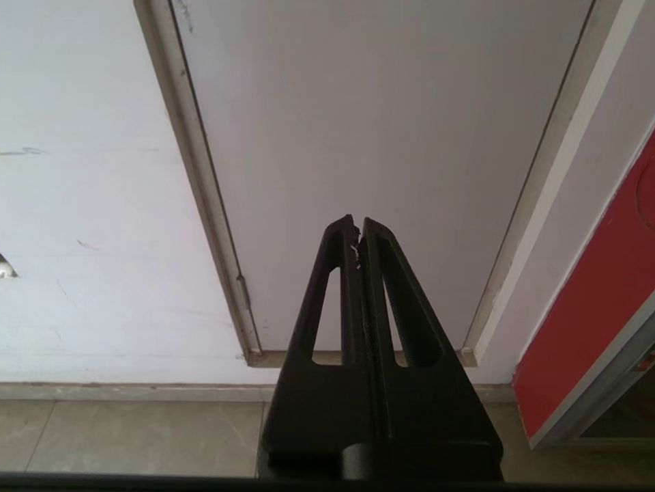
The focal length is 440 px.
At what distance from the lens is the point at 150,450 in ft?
3.723

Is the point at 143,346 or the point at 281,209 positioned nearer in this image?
the point at 281,209

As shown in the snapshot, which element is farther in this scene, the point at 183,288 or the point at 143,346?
the point at 143,346

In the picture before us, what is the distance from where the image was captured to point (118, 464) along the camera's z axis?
3.644 ft

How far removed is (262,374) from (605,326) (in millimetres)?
762

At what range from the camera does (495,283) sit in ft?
2.941

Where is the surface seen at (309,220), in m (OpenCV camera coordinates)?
(-0.032, -0.046, 0.785)

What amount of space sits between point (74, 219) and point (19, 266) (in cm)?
20.4

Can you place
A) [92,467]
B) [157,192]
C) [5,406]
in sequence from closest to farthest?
1. [157,192]
2. [92,467]
3. [5,406]

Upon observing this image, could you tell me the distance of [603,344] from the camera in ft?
2.341

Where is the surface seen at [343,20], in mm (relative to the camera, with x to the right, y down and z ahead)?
(19, -276, 546)

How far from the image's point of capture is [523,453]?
3.626 ft

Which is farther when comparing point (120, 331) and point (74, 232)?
point (120, 331)

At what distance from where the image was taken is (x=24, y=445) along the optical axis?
115.5cm

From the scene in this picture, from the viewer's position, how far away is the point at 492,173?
709mm

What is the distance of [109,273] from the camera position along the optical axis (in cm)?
84.8

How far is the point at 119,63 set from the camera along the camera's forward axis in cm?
55.5

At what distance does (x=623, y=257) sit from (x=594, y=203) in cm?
9.5

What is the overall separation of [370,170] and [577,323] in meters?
0.462

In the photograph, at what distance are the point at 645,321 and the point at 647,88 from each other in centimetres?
30.9

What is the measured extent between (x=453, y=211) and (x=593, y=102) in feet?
0.837

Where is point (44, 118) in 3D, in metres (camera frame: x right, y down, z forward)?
(-0.393, -0.177, 0.608)

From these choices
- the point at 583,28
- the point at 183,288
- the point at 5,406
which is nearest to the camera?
the point at 583,28
